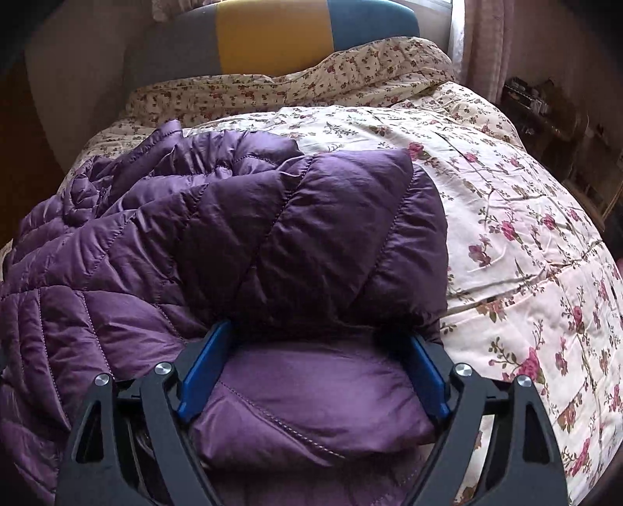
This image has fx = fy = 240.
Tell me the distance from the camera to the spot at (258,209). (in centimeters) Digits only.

10.4

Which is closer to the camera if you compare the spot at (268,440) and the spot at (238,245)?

spot at (268,440)

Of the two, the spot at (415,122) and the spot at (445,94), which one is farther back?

spot at (445,94)

